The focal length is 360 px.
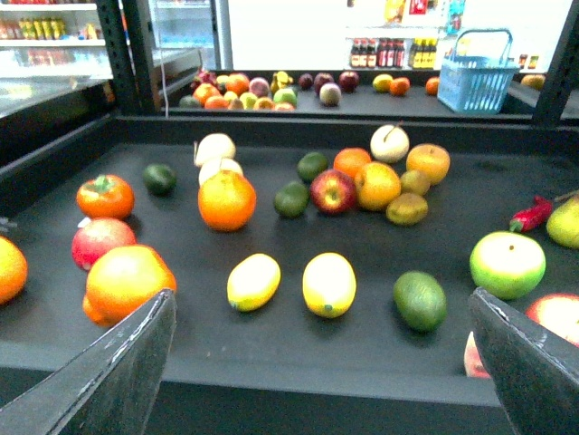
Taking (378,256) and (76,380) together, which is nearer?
(76,380)

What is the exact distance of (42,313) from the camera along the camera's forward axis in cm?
45.4

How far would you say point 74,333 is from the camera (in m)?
0.423

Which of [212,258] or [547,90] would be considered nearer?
[212,258]

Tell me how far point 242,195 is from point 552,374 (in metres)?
0.554

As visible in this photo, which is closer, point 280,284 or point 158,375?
point 158,375

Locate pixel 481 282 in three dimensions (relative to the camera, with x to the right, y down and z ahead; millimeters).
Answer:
(252, 79, 469)

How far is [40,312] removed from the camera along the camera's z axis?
455 mm

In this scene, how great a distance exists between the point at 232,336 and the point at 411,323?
8.27 inches

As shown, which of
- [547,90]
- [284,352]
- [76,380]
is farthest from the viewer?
[547,90]

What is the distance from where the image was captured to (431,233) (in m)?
0.619

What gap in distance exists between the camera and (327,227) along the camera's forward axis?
639 mm

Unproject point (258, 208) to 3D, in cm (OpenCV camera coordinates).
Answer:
(-6.1, -2.5, 69.5)

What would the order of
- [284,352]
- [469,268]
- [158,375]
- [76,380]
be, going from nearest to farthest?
[76,380] → [158,375] → [284,352] → [469,268]

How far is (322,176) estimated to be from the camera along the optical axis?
0.677 metres

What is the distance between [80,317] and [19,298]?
10.7 centimetres

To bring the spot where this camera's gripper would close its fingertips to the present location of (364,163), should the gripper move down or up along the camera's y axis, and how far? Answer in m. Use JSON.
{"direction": "up", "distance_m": 0.140}

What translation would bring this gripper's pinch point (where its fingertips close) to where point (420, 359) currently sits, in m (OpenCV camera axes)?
(0.135, 0.128, 0.292)

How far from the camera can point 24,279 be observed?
481mm

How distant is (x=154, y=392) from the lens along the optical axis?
8.8 cm

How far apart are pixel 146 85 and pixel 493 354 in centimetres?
116.1

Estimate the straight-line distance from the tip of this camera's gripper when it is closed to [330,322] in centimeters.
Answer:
35.9

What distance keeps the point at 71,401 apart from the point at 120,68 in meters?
1.145

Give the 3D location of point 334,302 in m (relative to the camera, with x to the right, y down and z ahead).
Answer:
(0.052, 0.094, 0.421)

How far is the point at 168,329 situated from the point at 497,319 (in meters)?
0.083

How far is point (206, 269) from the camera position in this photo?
0.535 metres

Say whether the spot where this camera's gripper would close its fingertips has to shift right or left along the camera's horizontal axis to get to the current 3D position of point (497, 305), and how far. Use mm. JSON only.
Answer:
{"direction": "right", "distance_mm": 44}
